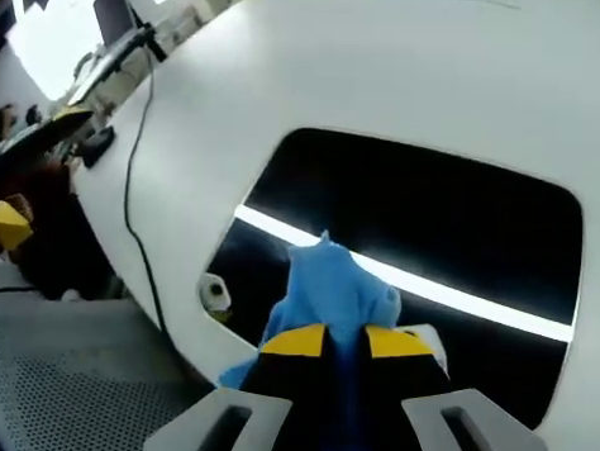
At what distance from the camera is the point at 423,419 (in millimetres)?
46

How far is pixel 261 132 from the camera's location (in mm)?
227

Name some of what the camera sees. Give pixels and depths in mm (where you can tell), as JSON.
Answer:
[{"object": "white table", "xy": [446, 37], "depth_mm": 209}, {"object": "blue cleaning cloth", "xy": [332, 284], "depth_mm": 115}, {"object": "mesh chair seat", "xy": [53, 387]}, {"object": "dark rectangular mirror", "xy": [446, 214]}]

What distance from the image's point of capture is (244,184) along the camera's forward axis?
8.08 inches

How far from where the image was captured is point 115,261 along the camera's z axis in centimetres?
23.7

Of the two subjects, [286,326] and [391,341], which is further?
[286,326]

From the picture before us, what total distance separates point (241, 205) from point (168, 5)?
16.427 ft

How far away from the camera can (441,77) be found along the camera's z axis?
0.18 meters

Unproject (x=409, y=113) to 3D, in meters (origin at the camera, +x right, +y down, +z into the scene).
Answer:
(0.082, -0.086, 0.179)

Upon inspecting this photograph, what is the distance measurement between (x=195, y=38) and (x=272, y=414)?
74.5 cm

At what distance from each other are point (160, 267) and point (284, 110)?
0.18 m

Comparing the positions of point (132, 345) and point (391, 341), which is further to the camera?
point (132, 345)

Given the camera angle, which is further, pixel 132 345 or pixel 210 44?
pixel 210 44

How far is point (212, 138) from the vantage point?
25.3cm

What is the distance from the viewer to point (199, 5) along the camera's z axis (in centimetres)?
307.7

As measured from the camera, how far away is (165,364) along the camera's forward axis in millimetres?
165

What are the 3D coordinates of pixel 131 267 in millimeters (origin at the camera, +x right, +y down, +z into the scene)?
(-166, 43, 221)

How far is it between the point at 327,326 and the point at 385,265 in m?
0.05
